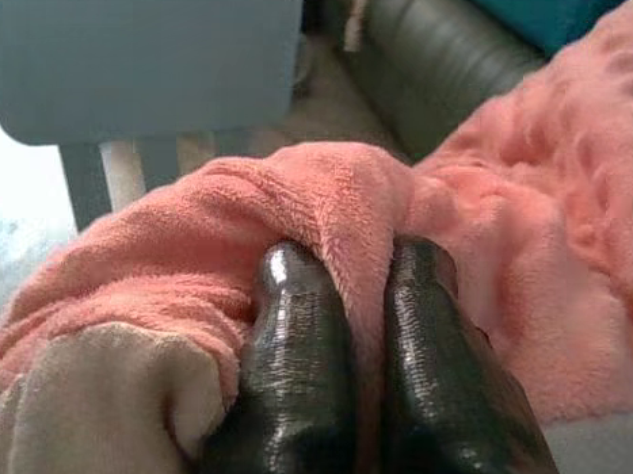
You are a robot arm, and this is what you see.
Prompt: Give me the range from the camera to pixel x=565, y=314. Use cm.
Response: 10.0 cm.

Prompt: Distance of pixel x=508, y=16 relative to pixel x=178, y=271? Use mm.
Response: 1095 mm.

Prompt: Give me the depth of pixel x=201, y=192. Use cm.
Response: 10.3 cm.

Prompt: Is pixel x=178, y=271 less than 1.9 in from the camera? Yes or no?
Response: No.

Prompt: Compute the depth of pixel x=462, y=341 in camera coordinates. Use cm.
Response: 6.6 cm.

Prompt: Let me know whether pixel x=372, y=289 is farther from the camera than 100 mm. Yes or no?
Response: No.

